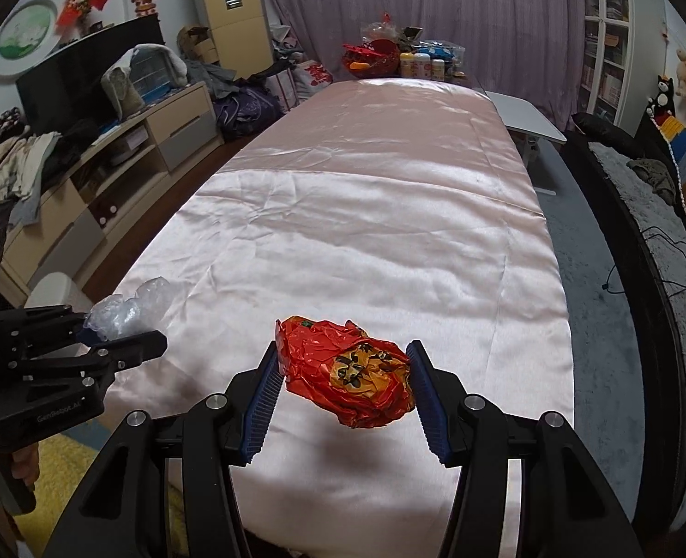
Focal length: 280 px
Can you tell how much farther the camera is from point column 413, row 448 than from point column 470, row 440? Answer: 0.108 m
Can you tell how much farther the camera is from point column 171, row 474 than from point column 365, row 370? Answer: 0.063 m
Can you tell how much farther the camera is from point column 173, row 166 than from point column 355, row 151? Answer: 0.881 m
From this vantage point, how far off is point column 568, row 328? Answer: 0.201 m
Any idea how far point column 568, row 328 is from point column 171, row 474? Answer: 0.373 m
